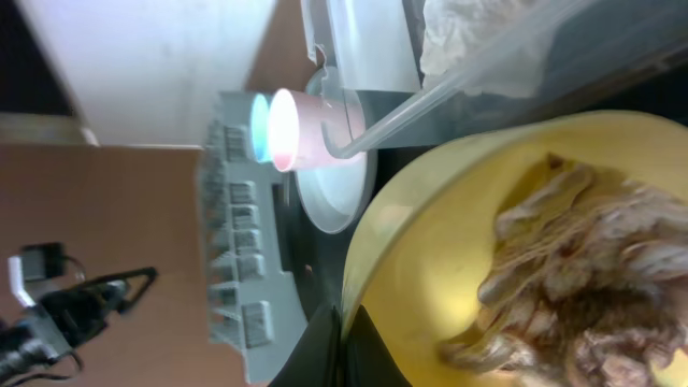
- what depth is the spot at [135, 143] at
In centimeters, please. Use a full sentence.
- From where the picture was taken, the spot at [135, 143] is about 105.3 centimeters away.
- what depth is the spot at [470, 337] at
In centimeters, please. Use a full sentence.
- From where the picture was taken, the spot at [470, 337] is about 13.4 centimeters away.
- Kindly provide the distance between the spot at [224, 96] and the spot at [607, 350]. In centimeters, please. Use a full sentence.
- The segment joining the spot at [224, 96] and the spot at [607, 350] has a length of 58.0 centimeters.
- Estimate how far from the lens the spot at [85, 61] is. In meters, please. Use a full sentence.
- The distance from the camera to the spot at [85, 61] is 0.690 meters.
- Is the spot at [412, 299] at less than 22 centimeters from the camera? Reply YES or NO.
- YES
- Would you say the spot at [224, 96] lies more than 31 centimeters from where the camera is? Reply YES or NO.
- YES
